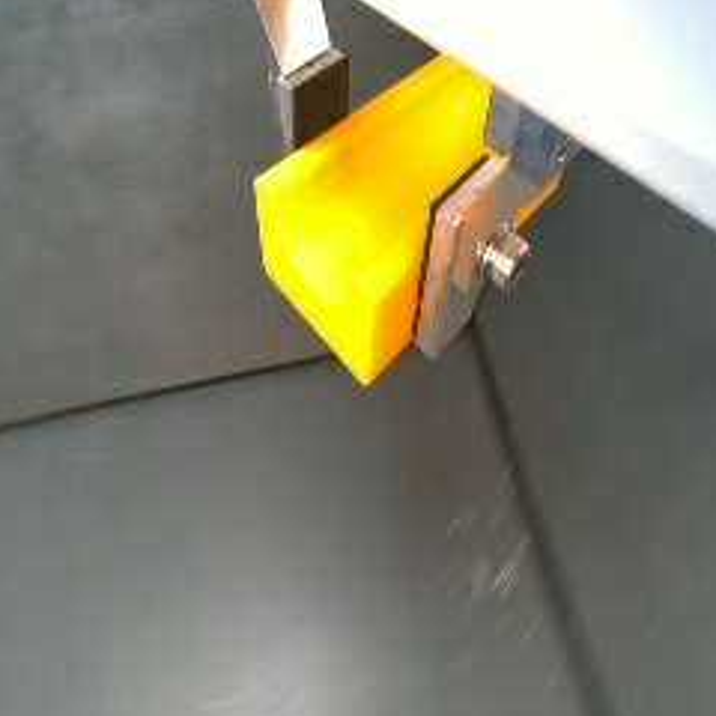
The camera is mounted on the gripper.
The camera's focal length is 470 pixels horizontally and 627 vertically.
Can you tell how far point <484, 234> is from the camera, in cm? roughly 11.1 cm
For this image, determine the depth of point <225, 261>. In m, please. roughly 0.313 m
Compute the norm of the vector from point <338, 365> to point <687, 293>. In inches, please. roughly 8.2 in
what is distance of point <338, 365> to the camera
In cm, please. roughly 33.3 cm
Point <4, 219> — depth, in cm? roughly 29.2 cm
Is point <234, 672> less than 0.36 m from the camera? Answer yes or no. yes
